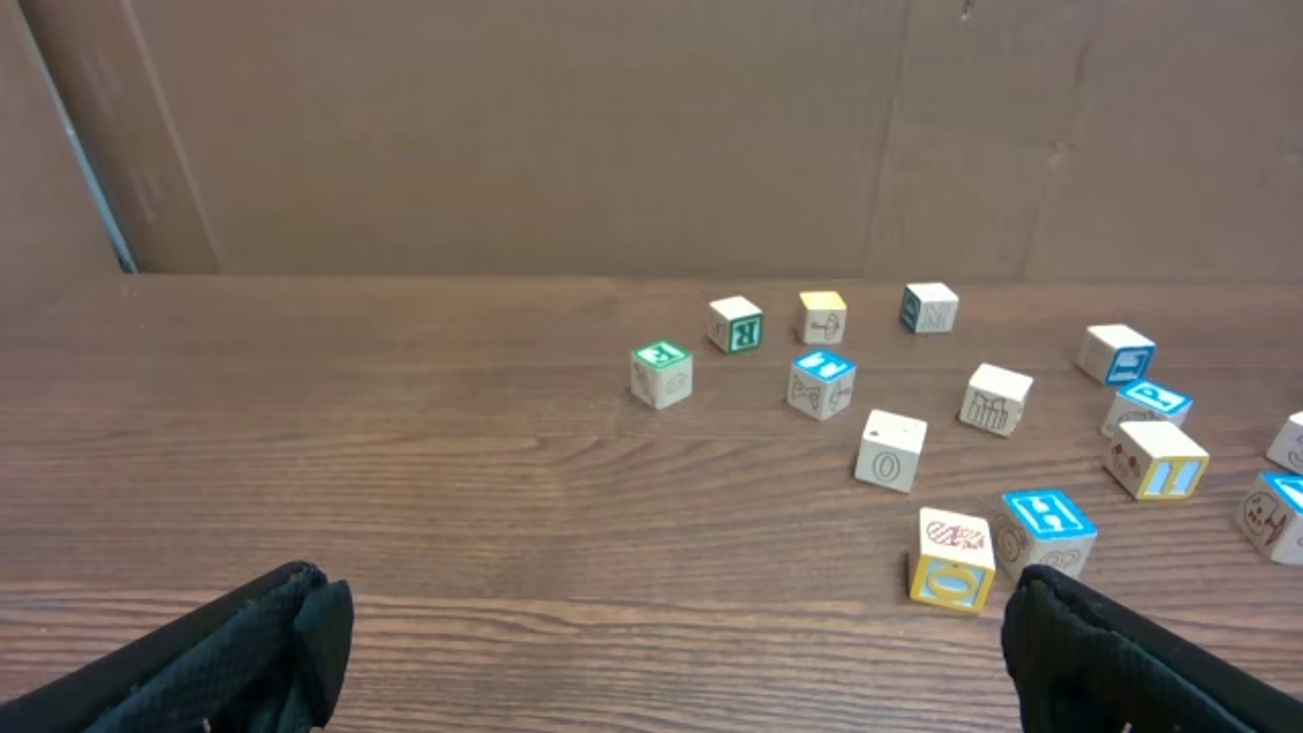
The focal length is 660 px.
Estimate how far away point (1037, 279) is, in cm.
60.8
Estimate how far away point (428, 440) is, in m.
0.399
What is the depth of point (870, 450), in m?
0.355
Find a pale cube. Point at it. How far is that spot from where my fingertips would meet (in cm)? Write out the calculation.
Where the fingertips would meet: pixel (648, 602), depth ≈ 9.5 cm
Pale cube: pixel (949, 558), depth ≈ 27.9 cm
Forward = object depth - fingertip depth = 27.9 - 9.5 = 18.4 cm
Right of the fingertips ≈ 12.6 cm
Down from the fingertips ≈ 4.7 cm
Distance = √(forward² + right² + down²) = √(18.4² + 12.6² + 4.7²) = 22.8 cm
